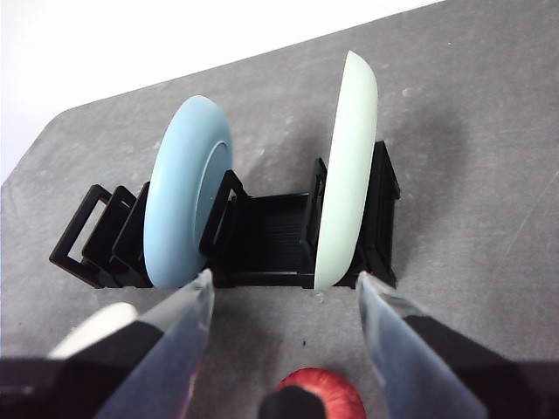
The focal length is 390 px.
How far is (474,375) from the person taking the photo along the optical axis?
6.9 cm

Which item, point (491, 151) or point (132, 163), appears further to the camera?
point (132, 163)

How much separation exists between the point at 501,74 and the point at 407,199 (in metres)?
0.200

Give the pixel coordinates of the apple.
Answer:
(322,394)

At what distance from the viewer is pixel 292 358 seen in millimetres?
372

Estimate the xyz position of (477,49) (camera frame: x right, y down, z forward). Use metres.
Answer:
(0.246, -0.205, 0.510)

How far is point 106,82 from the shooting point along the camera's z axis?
0.884 metres

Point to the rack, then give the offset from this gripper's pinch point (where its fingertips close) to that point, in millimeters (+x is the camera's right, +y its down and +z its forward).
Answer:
(263, 230), offset (-28, 1, 340)

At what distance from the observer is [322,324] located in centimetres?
37.9

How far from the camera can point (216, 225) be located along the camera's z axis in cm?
42.0

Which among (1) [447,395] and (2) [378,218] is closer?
(1) [447,395]

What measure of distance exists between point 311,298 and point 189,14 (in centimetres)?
57.5

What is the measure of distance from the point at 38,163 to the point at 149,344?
0.939 meters

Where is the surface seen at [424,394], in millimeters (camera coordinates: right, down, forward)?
(30, 41, 86)

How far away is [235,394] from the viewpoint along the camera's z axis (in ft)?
1.221

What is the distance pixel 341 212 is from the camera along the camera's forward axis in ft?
0.841

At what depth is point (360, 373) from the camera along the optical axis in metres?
0.339

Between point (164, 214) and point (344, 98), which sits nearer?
point (344, 98)
